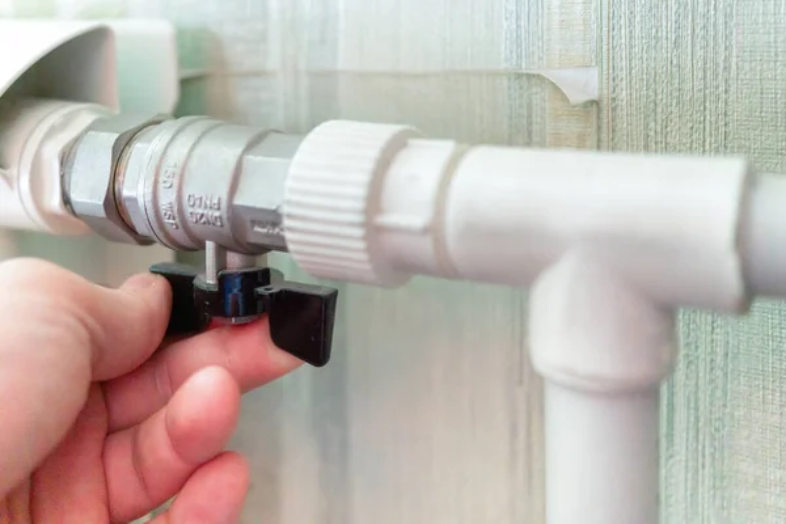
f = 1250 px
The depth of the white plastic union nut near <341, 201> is 31.5 centimeters.
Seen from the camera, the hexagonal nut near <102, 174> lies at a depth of 37.3 centimeters.
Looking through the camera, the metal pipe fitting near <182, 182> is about 35.0 centimeters away.
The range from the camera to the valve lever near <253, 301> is 37.4 centimeters.
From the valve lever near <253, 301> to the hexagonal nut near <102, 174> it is 5.9 centimeters.
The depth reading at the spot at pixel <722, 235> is 28.1 centimeters.
